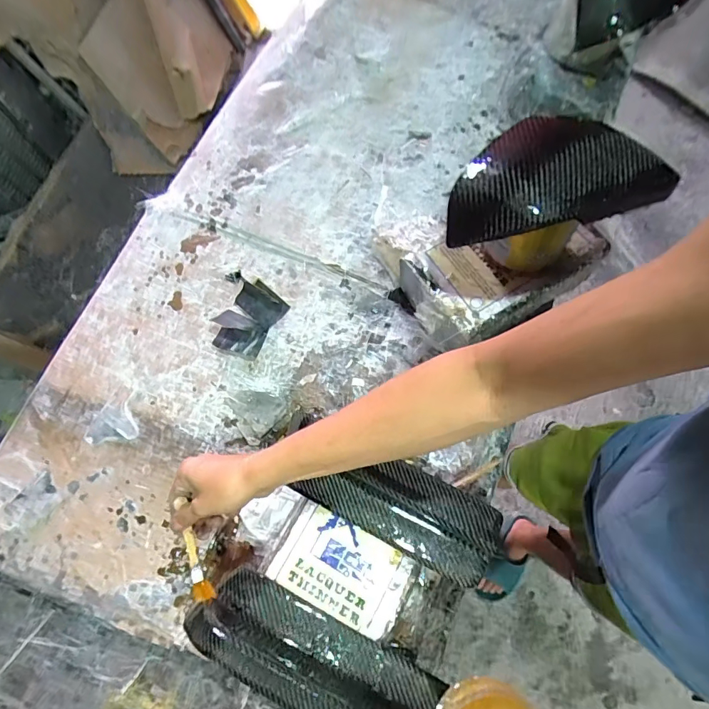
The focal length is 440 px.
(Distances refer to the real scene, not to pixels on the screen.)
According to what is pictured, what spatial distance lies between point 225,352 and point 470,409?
0.43 meters

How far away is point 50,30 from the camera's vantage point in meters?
1.14

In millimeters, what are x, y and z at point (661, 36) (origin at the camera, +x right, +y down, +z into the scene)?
(947, -982, 1349)

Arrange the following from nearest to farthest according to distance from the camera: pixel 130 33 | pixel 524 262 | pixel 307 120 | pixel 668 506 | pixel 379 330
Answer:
pixel 668 506, pixel 524 262, pixel 379 330, pixel 307 120, pixel 130 33

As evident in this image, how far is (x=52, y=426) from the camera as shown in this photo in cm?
63.4

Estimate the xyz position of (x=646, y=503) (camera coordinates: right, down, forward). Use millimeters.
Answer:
(240, 123, 359)

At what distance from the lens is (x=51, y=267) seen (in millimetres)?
1248

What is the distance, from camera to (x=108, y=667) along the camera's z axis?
55.9 cm

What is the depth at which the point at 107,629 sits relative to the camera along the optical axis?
0.57 metres

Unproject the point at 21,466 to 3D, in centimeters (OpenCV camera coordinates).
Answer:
(-47.1, 15.9, 61.9)

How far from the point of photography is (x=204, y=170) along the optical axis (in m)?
0.76

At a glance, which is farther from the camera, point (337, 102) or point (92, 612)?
point (337, 102)

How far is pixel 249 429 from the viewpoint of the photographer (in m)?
0.64

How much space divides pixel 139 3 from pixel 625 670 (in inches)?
93.71

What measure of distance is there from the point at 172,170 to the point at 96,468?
3.995ft

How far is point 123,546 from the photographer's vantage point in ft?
1.94

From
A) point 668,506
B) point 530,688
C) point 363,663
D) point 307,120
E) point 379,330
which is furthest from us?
point 530,688

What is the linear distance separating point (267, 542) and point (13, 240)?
110.7 cm

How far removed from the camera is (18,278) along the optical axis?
45.71 inches

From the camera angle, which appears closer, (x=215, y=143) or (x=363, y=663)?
(x=363, y=663)

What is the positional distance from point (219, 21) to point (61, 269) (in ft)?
3.66

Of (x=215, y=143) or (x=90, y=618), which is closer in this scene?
(x=90, y=618)

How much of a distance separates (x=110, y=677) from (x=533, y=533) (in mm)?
975
